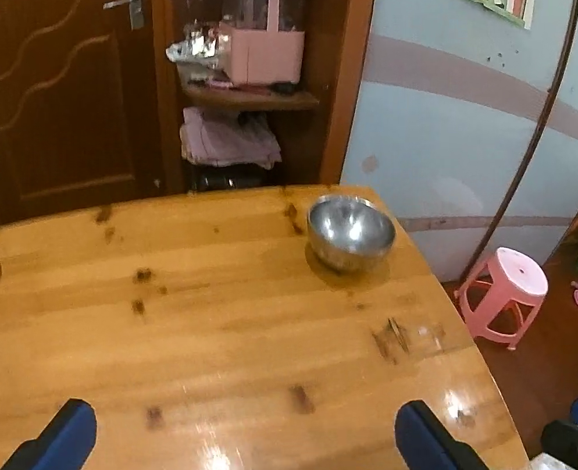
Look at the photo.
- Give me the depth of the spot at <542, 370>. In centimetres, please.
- 116.2 cm
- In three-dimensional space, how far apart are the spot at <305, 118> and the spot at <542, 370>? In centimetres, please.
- 135.2 cm
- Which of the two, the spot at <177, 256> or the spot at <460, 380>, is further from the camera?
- the spot at <177, 256>
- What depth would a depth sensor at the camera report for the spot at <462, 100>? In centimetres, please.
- 84.2 cm
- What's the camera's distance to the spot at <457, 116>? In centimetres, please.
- 87.7 cm
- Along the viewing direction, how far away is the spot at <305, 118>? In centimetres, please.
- 90.0 cm
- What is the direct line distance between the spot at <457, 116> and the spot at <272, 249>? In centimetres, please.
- 73.5 cm
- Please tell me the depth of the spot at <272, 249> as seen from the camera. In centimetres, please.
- 46.3 cm
